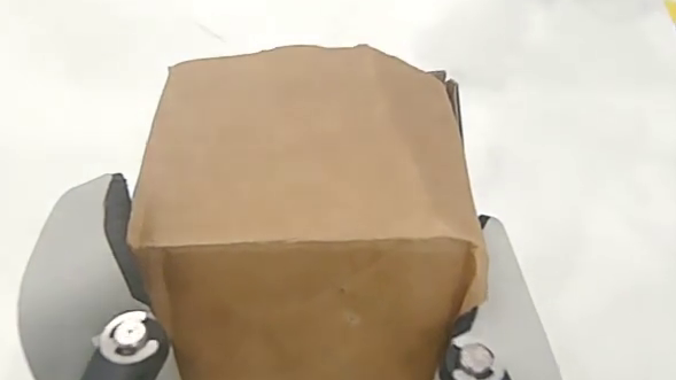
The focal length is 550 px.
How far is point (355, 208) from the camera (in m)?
0.102
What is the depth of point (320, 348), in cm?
10.7
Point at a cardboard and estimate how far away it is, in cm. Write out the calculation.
Position in the image: (307, 237)
Edges: (146, 281), (481, 233)
Size in pixels = sqrt((481 - 146)^2 + (281 - 233)^2) = 338 px
True size: about 6.1 cm
Distance = focal length * true size / size in pixels = 550 * 6.1 / 338 = 9.9 cm
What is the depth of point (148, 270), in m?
0.099
